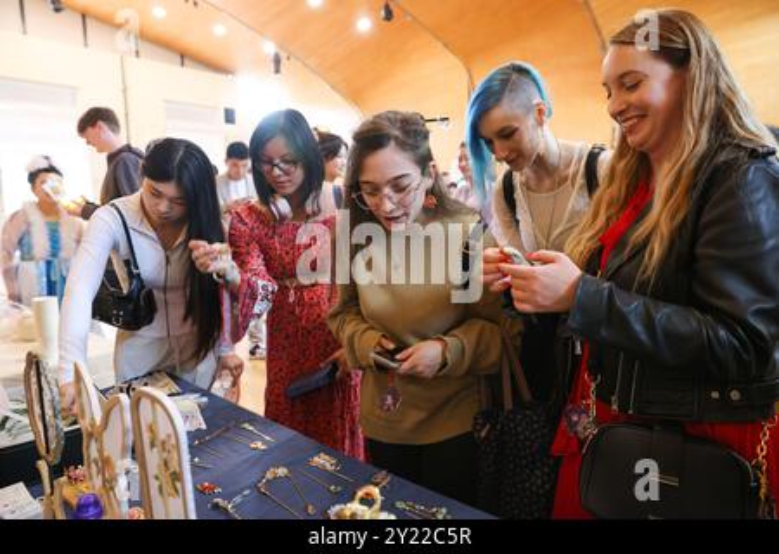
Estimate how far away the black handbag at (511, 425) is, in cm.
109.6
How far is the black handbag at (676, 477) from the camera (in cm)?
84.9
